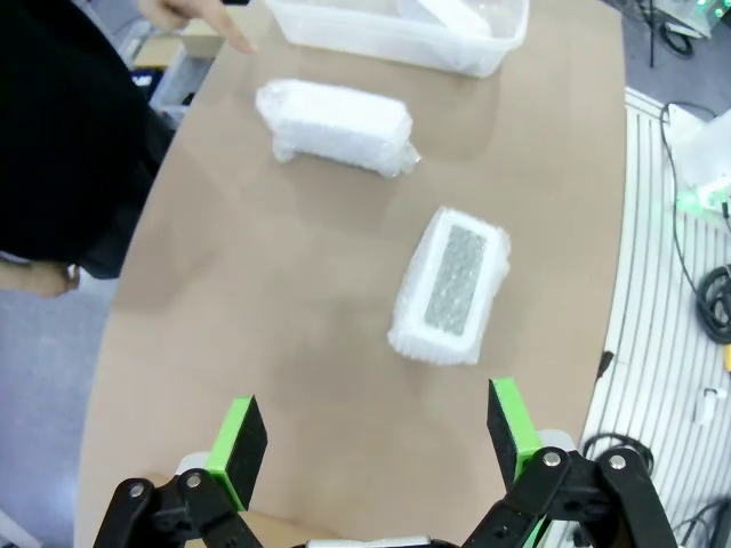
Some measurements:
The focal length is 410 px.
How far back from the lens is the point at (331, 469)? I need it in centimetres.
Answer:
Approximately 42.7 centimeters.
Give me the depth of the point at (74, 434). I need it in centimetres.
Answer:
Approximately 131.6 centimeters.
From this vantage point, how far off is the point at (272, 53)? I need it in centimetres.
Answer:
Approximately 51.1 centimeters.
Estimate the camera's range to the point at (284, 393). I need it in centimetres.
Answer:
Approximately 44.1 centimeters.
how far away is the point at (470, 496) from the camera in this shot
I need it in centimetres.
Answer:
Approximately 42.0 centimeters.
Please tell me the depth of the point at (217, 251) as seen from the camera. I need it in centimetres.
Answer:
Approximately 46.7 centimeters.
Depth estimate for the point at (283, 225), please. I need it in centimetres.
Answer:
Approximately 47.1 centimeters.
